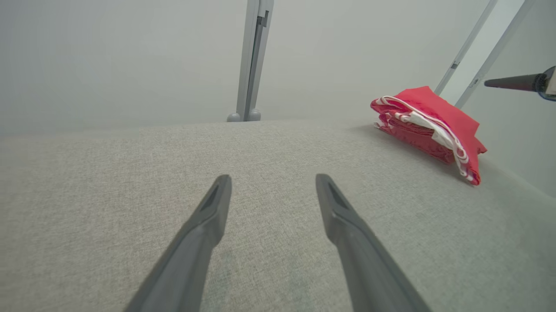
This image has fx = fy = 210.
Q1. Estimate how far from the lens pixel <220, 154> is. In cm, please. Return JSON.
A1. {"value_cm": 23.7}

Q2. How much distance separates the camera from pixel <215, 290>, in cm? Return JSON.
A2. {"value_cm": 12.6}

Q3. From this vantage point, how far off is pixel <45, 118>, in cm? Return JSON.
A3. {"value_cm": 39.0}

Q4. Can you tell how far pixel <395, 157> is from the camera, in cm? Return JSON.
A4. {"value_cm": 31.1}

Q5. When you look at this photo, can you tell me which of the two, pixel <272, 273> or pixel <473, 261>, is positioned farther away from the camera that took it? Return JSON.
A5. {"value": "pixel <473, 261>"}

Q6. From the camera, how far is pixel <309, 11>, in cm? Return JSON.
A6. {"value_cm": 55.2}

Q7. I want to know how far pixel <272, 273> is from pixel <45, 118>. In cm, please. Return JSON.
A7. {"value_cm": 54.1}

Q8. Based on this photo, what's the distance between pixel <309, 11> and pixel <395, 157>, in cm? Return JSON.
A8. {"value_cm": 47.2}

